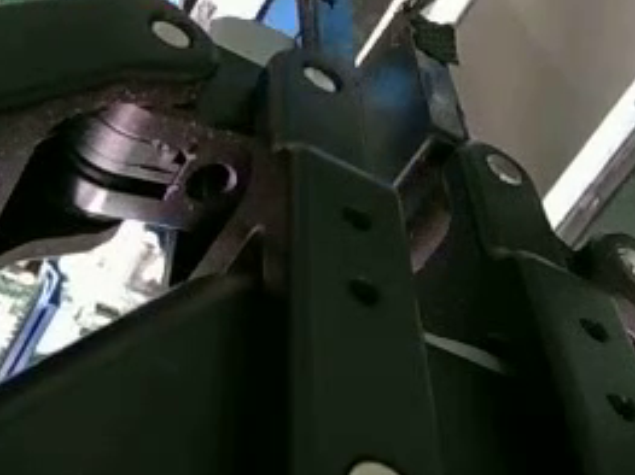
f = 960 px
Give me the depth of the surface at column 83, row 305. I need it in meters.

0.415

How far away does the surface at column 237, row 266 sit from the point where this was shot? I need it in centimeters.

10.1

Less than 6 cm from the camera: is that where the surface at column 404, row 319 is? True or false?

false

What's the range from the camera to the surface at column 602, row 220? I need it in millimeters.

207

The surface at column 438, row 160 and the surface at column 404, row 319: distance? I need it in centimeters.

5.1

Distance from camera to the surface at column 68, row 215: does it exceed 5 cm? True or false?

true

